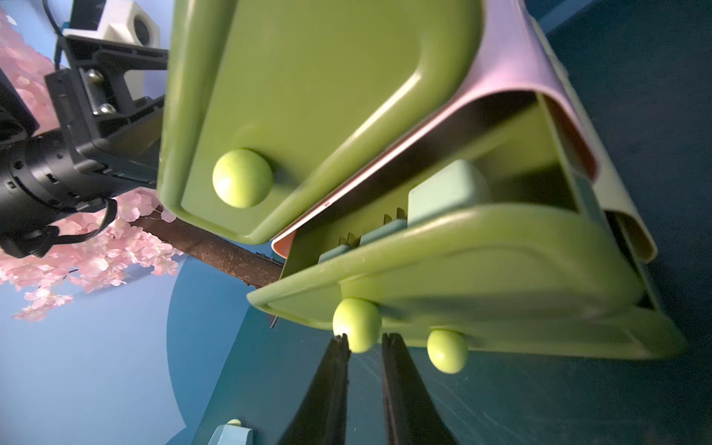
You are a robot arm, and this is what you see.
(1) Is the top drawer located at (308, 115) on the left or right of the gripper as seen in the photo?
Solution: Left.
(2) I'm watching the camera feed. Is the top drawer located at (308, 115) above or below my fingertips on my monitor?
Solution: Above.
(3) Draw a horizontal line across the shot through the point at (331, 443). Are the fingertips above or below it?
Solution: Above.
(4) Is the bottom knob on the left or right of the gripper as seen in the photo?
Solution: Right.
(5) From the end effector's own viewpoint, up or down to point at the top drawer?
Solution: Up.
